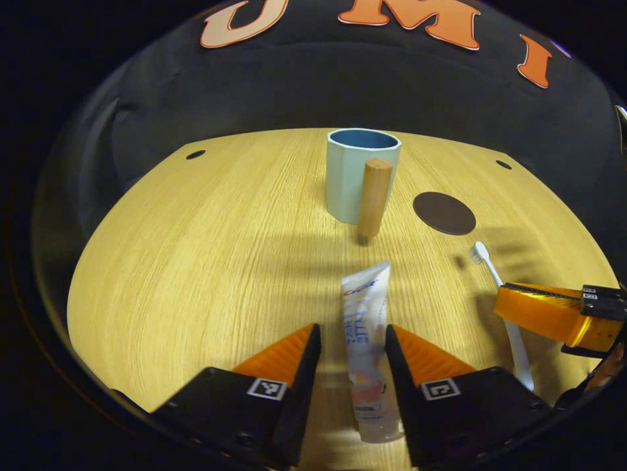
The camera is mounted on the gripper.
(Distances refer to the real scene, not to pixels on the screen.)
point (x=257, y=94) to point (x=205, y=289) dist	54 cm.
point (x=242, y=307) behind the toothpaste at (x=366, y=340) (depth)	5 cm.
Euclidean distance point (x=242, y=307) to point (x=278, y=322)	4 cm.
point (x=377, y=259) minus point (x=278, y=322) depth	4 cm.
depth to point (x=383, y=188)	16 cm.
